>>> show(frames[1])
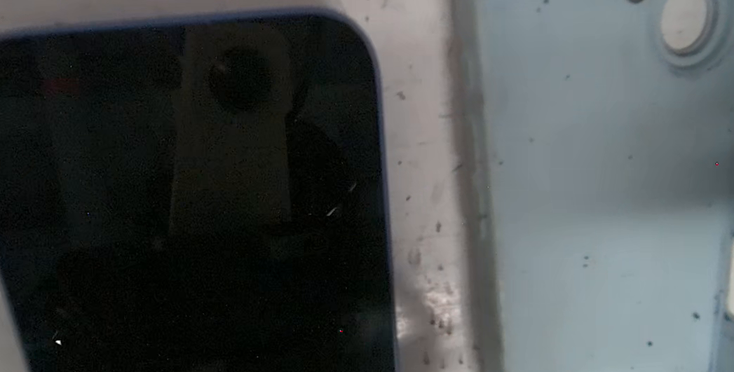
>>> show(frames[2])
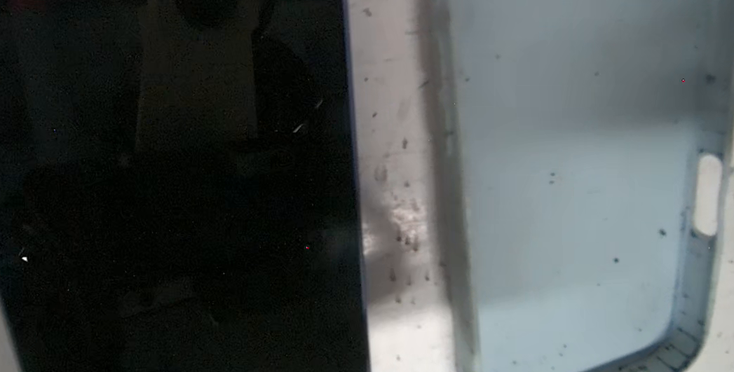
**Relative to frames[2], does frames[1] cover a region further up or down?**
up

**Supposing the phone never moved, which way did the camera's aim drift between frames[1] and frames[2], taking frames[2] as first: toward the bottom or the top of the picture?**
the top

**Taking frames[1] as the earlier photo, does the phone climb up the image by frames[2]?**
yes

